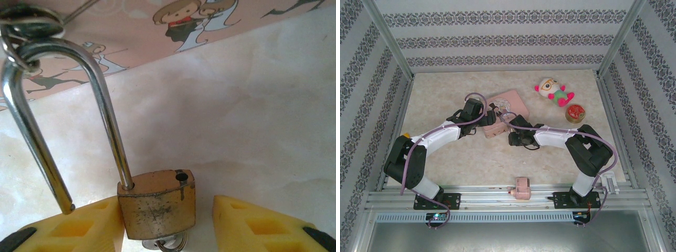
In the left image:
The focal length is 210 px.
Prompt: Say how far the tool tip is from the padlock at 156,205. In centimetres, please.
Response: 1.8

